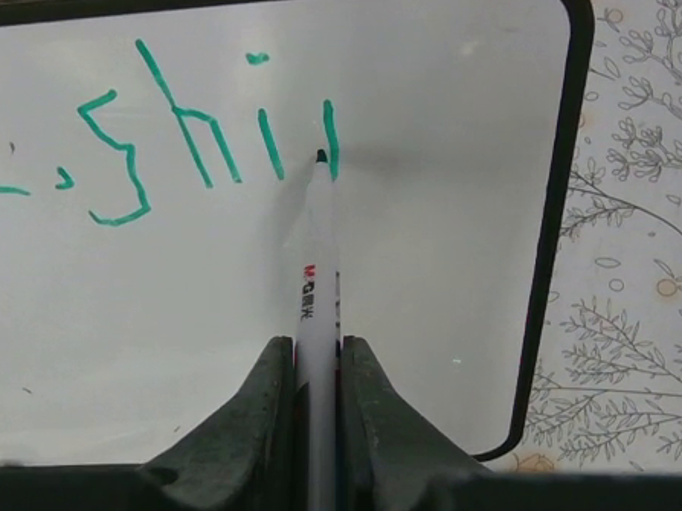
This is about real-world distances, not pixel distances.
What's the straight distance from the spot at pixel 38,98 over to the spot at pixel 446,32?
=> 10.9 cm.
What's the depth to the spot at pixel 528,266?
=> 21.4 cm.
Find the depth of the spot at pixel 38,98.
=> 17.7 cm.
